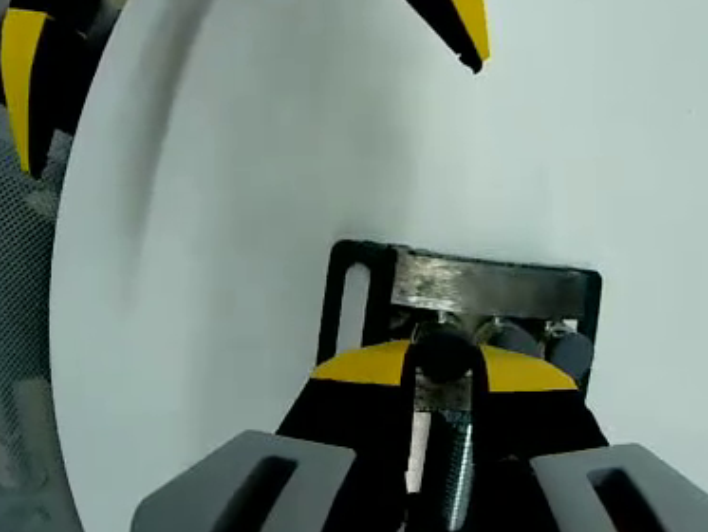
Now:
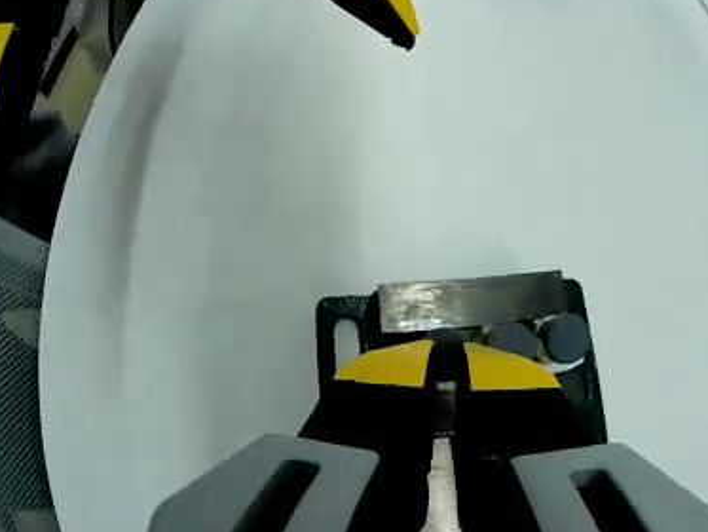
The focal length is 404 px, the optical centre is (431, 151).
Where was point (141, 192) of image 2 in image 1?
[175, 99]
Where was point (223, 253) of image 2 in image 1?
[250, 175]
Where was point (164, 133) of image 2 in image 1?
[206, 37]
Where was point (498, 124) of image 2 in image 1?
[564, 85]
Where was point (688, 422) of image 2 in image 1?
[653, 436]
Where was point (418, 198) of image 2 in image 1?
[462, 151]
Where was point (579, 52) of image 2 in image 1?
[667, 22]
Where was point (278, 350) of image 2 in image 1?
[290, 283]
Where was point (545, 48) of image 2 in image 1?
[632, 9]
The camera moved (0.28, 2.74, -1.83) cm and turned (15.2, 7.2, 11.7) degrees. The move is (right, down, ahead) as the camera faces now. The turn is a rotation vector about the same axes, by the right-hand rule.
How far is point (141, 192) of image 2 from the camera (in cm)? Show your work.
In image 1: (175, 99)
Lens distortion: too large to triangulate
Depth: about 18.8 cm
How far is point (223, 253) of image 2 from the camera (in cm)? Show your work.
In image 1: (250, 175)
Lens distortion: too large to triangulate
Depth: about 18.2 cm
